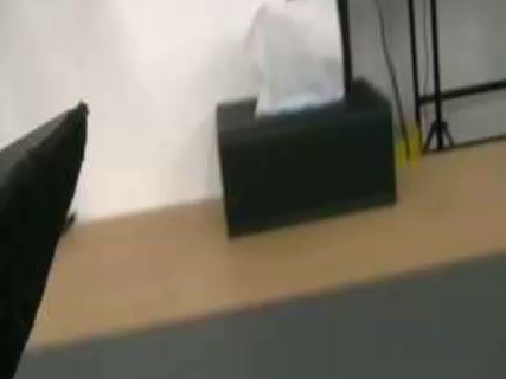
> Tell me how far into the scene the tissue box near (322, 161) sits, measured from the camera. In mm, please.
660mm
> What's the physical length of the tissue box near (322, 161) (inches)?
7.7in
